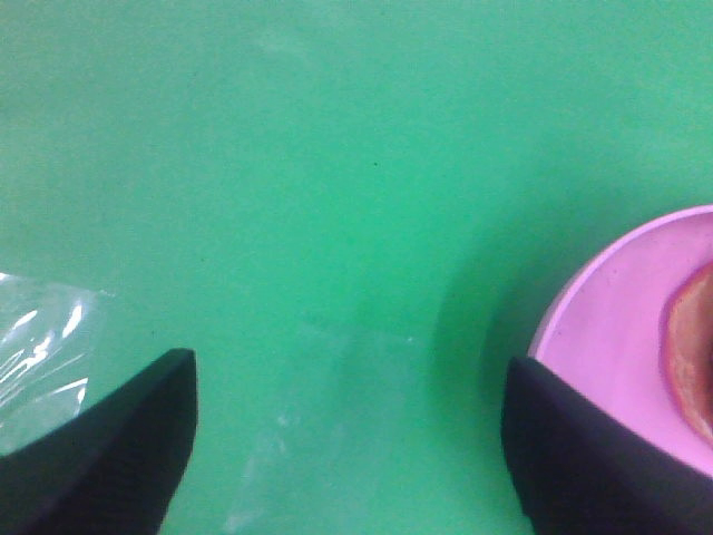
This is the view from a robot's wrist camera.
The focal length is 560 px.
Question: How far is the pink plate near [623, 333] from me, looking through this camera? Measure in m.
Answer: 0.269

Question: What distance separates the green cloth near [335, 201] from the pink plate near [623, 333]? Measure in m.
Answer: 0.152

Question: Quick check: how far is point [60, 73] from point [235, 459]? Measure in m.
Answer: 0.200

Question: Please report the distance between the lens and the green cloth near [335, 201]. Measure in m.
Answer: 0.271

